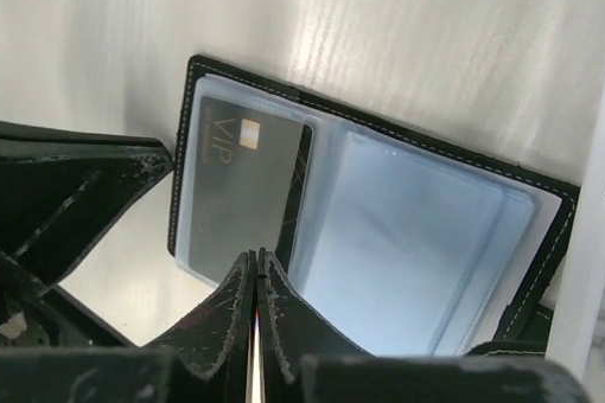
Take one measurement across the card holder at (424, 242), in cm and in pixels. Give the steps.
Actual size: about 15.5 cm
Edge pixels: (175, 164), (541, 293)
Apparent size = sqrt((541 - 175)^2 + (293 - 164)^2) = 388 px
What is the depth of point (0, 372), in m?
0.033
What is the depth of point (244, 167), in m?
0.193
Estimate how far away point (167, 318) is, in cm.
26.7
